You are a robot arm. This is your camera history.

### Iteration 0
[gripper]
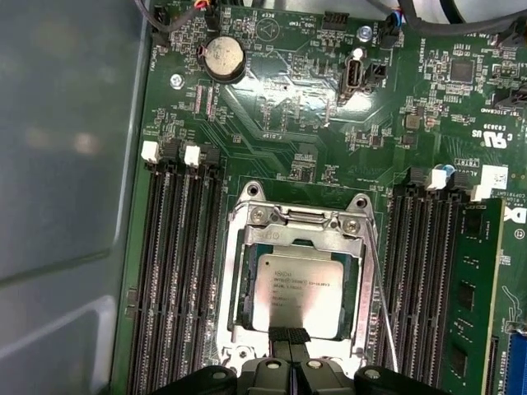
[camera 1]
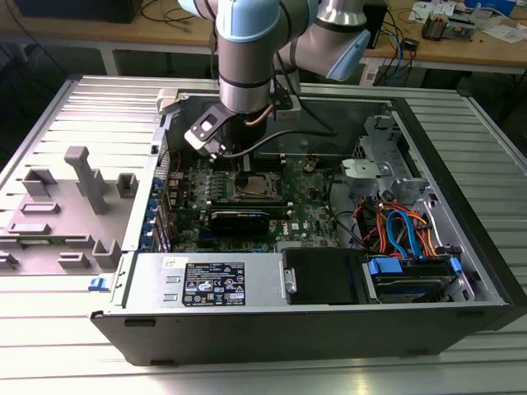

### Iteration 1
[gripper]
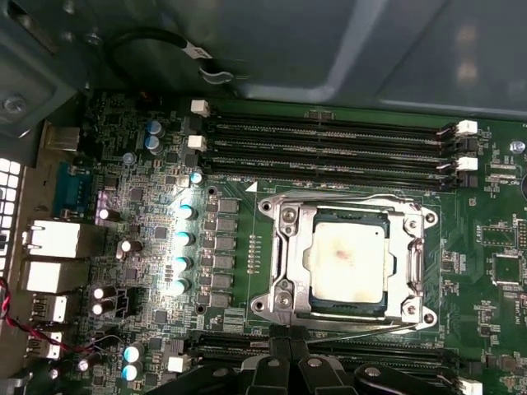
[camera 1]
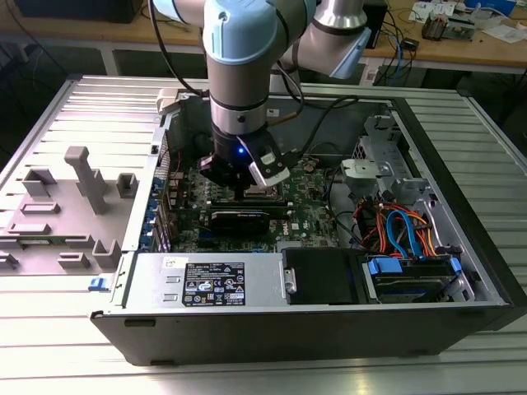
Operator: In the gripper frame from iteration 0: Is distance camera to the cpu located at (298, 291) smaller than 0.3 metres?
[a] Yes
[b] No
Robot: [a]
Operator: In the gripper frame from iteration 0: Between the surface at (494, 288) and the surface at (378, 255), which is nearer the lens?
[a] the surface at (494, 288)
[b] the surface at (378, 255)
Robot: [a]
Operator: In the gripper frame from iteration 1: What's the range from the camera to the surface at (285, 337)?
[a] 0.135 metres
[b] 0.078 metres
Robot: [a]
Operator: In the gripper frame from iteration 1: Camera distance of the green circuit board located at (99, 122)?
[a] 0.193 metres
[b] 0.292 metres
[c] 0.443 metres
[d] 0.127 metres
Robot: [a]
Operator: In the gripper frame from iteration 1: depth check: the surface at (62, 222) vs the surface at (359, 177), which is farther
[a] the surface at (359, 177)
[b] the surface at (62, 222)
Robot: [a]
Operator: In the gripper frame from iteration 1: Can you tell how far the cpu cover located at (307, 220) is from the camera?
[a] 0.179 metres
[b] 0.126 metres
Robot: [a]
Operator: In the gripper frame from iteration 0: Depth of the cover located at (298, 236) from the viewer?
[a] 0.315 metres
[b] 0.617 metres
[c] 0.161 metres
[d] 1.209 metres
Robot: [c]
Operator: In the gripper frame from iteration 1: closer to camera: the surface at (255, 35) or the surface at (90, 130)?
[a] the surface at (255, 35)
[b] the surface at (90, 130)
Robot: [a]
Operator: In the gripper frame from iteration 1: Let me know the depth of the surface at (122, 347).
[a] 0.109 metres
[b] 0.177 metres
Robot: [b]
